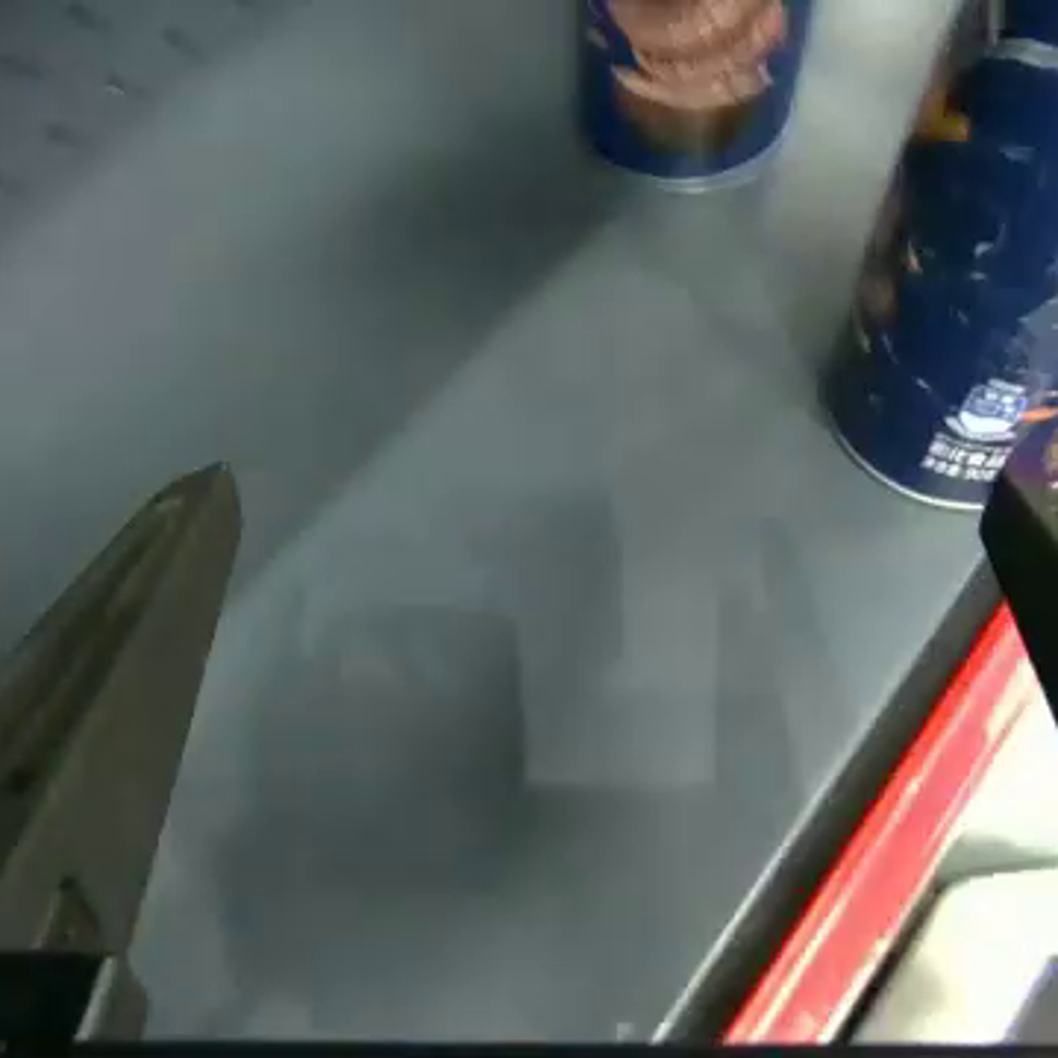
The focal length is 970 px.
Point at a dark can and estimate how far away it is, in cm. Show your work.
Pixel: (686, 60)
Endpoints: (580, 94), (792, 94)
Size in the image = 792 - 580 = 212 px
Actual size ~ 5.9 cm
Depth = focal length * actual size / size in the image = 970 * 5.9 / 212 = 27.0 cm
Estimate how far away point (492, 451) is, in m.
0.25
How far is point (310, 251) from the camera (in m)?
0.29
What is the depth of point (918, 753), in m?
0.21
